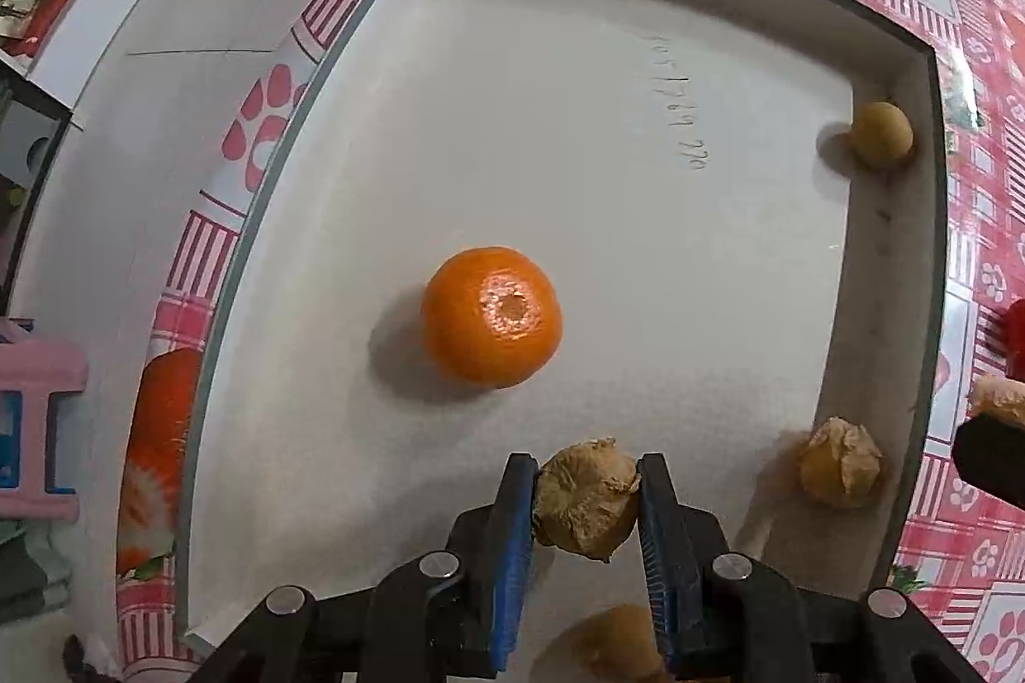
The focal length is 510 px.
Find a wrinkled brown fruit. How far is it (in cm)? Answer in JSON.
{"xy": [585, 507], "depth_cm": 10.4}
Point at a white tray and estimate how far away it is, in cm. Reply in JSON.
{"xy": [889, 303], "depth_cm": 16.6}
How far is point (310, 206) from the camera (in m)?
0.148
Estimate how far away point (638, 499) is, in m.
0.108
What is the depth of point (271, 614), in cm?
6.0
